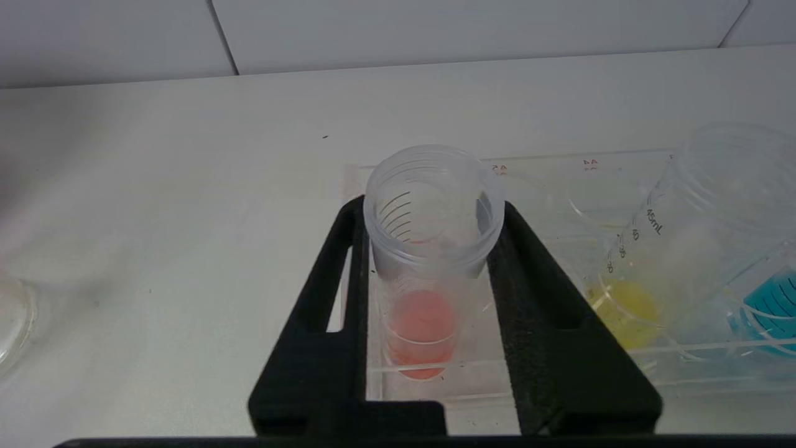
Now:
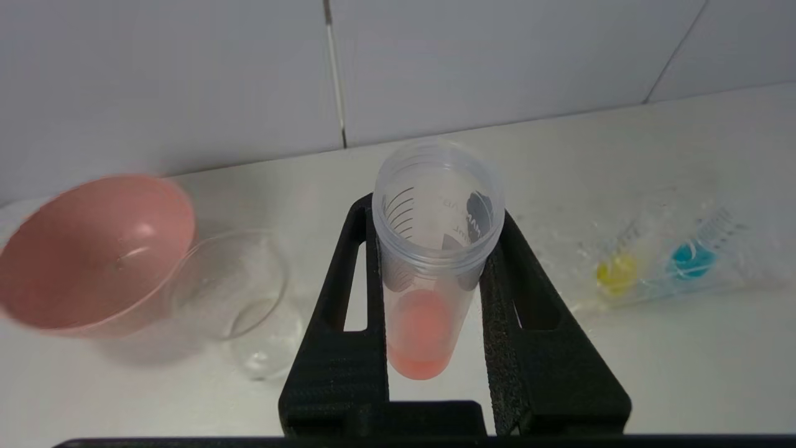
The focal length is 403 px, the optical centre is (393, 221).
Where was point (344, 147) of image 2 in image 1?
[235, 73]
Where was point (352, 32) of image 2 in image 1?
out of view
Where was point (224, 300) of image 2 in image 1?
out of view
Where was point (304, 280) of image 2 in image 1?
[76, 254]
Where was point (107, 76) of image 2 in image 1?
out of view
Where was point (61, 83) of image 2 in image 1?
out of view
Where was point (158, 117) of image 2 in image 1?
out of view
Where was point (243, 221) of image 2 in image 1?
[41, 155]
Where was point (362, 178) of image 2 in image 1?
[240, 114]
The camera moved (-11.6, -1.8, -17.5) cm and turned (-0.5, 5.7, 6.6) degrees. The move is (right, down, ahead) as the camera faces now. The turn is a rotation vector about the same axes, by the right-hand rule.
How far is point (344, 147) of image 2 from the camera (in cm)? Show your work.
Same point in image 1: (235, 73)
Lens distortion: small
Corrected for the turn = (235, 73) rotated by (0.5, -5.7, -6.6) degrees = (169, 84)
Parallax in x = 169 − 344 = -175 px
Pixels from centre = 169 − 393 = -224 px
Depth = (focal length × move right − pixels from centre × move ahead) ÷ parallax = (403 × (-11.6) − (-224) × (-17.5)) ÷ (-175) = (-4674.8 − 3920) ÷ (-175) = -8594.8 ÷ (-175) = 49.1 cm
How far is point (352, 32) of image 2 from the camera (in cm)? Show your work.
Same point in image 1: out of view, so can't triangulate
Depth ≈ 36.9 cm
